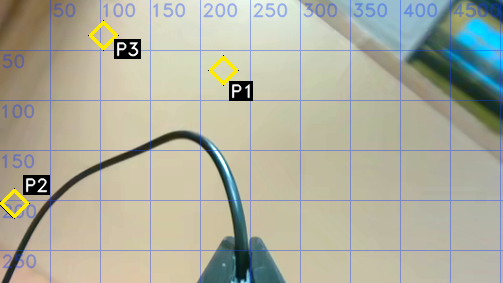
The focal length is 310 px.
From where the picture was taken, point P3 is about 23.3 inches away.
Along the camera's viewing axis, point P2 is 24.6 inches out.
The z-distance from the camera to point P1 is 23.4 inches.
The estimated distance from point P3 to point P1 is 9.6 inches.
